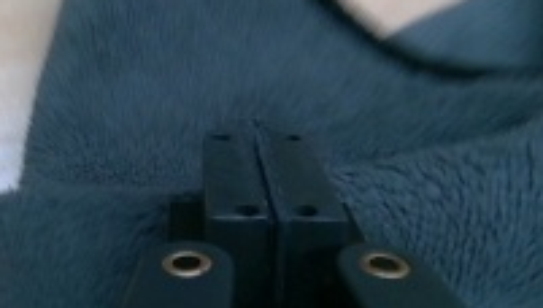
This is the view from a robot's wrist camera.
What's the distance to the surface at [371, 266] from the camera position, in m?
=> 0.07 metres.
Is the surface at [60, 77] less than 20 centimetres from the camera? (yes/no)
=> Yes.
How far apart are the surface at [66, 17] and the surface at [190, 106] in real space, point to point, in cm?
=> 4 centimetres.
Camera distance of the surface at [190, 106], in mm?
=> 152 millimetres.
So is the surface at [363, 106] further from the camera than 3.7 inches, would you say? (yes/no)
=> Yes.
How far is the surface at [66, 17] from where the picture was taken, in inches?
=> 6 inches.
